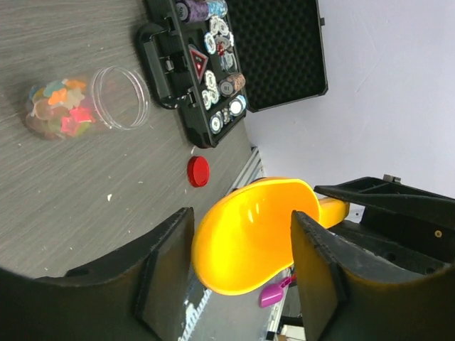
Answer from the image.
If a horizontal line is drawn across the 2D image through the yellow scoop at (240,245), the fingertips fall above it.
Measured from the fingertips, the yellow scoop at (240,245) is 1.8 centimetres away.
